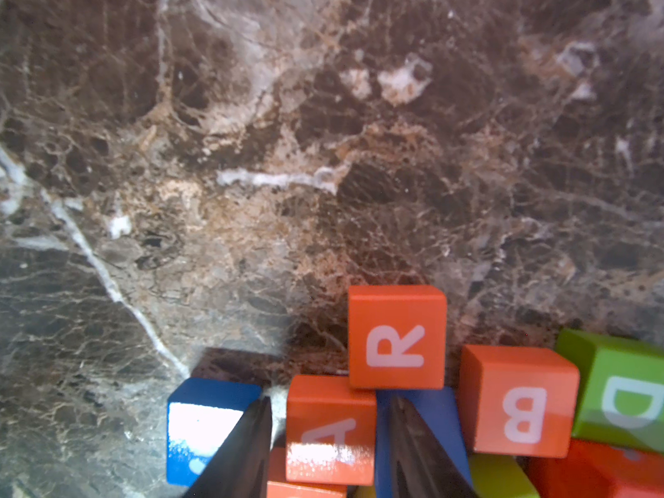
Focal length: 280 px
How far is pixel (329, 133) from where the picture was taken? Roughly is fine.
4 inches

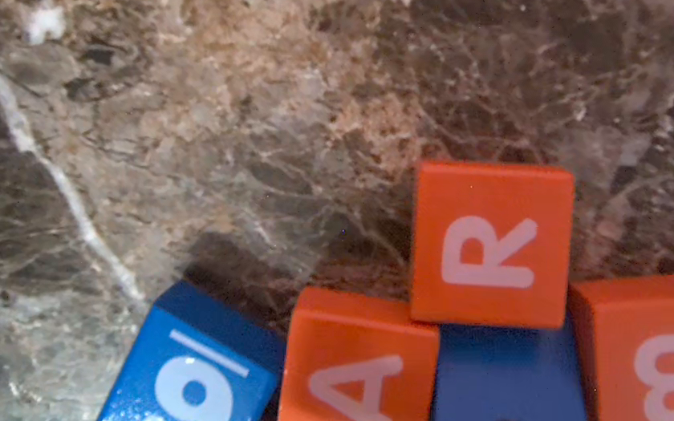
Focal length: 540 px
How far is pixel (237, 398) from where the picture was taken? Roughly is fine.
5 inches

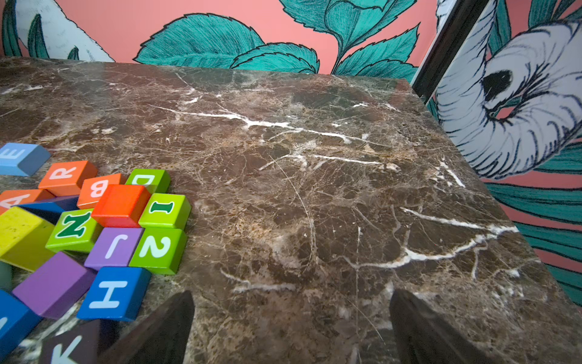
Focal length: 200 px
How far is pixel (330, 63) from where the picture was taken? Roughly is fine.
15 inches

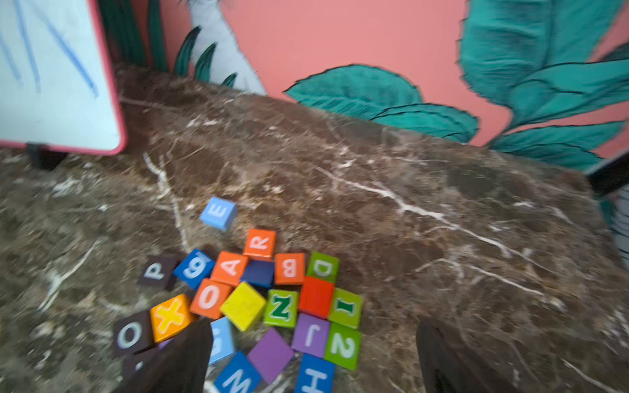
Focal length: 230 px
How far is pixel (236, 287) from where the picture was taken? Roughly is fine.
9 inches

